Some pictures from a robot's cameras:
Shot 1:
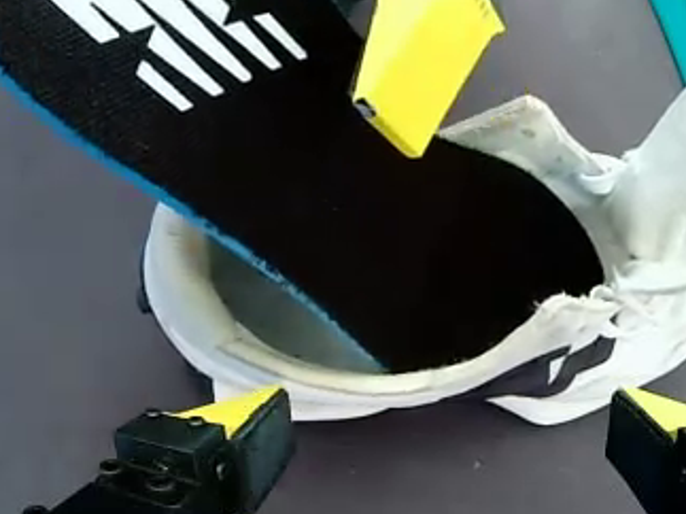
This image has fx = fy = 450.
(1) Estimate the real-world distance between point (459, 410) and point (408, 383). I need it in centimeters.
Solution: 9.4 cm.
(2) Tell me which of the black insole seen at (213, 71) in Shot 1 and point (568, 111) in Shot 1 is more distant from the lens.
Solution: Point (568, 111) in Shot 1.
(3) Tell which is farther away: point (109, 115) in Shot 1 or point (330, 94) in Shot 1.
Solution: Point (330, 94) in Shot 1.
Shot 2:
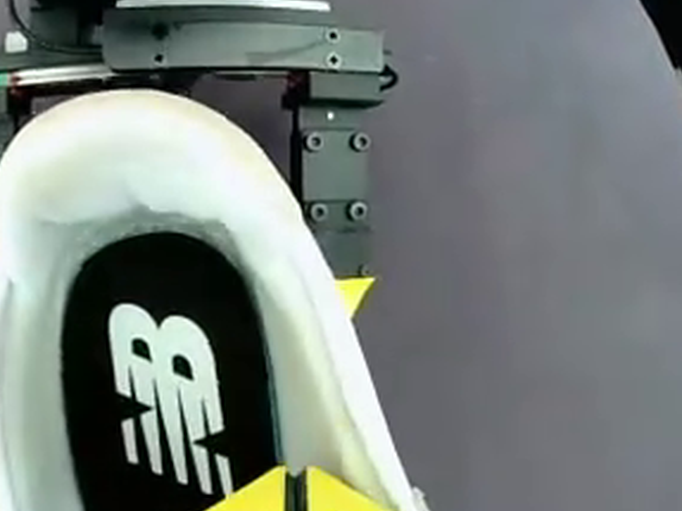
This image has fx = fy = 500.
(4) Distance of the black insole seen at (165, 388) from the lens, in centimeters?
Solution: 13.0 cm.
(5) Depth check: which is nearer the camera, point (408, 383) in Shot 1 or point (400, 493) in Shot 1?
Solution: Point (408, 383) in Shot 1.
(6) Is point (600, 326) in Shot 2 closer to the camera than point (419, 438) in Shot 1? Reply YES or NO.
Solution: NO.
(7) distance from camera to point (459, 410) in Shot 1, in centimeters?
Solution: 20.3 cm.
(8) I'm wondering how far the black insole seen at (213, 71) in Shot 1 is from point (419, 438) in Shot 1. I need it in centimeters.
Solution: 18.2 cm.
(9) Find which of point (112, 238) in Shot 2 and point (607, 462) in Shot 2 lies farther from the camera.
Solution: Point (607, 462) in Shot 2.
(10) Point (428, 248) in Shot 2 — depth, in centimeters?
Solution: 20.8 cm.
